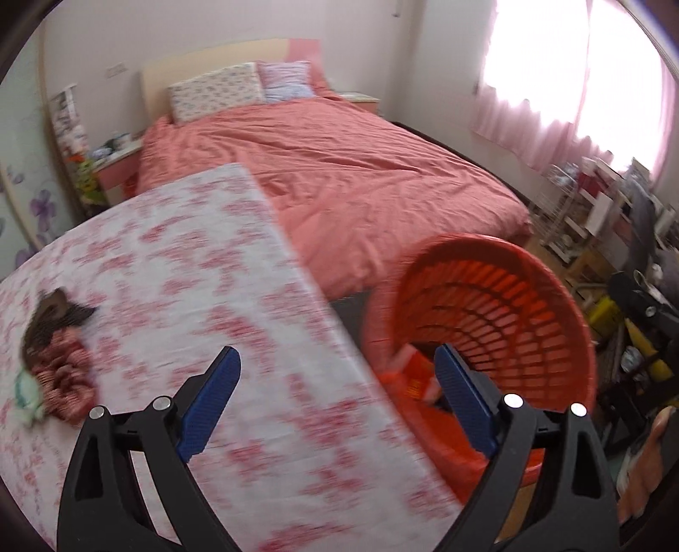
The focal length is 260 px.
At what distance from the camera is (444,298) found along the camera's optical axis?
364 millimetres

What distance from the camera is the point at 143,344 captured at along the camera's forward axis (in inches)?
6.61

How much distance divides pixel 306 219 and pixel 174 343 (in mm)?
545

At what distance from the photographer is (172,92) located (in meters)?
1.205

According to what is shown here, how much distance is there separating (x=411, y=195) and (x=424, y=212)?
0.092 meters

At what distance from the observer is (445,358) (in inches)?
3.86

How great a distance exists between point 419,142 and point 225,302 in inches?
52.89

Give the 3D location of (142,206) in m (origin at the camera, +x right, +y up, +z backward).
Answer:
(-0.284, 0.104, -0.293)

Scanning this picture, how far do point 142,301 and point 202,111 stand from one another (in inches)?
71.93

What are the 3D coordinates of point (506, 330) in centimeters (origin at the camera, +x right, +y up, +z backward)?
(25.1, -7.9, -32.8)

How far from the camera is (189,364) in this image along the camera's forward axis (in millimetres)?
164

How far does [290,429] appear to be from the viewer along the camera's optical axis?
144 millimetres

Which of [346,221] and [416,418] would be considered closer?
[416,418]

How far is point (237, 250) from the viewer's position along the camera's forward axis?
0.243 m

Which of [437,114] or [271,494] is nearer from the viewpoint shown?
[271,494]

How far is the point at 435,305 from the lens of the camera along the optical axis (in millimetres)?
374

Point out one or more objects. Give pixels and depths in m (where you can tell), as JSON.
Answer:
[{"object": "basket", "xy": [551, 276], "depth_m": 0.252}, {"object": "floral-cloth table", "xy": [169, 276], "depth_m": 0.216}, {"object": "cup", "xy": [418, 373]}, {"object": "red scrunchie", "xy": [55, 352]}]
